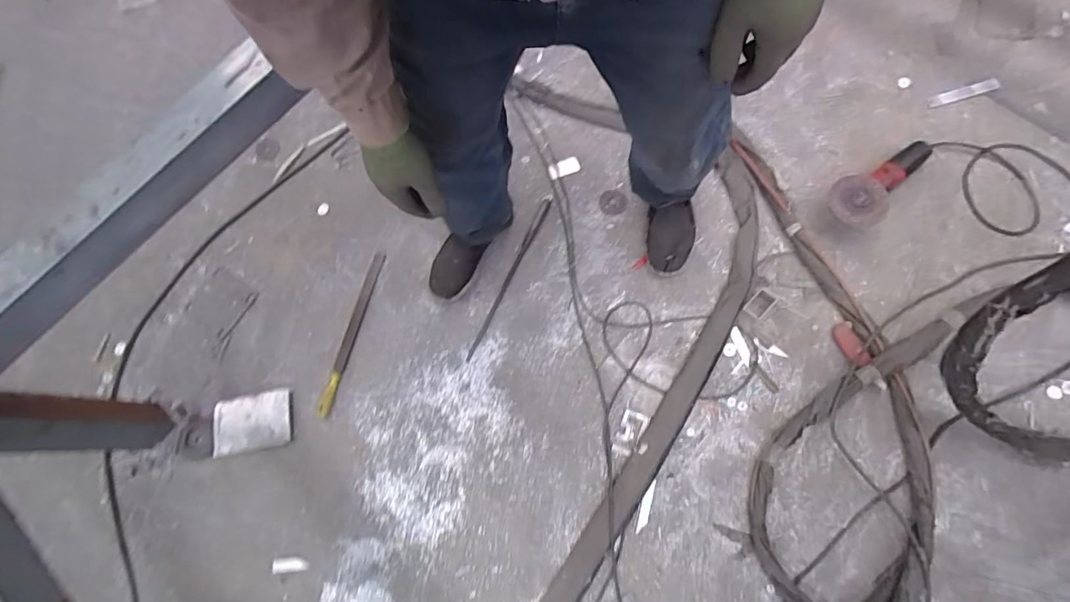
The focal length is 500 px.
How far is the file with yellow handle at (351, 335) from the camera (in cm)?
116.7
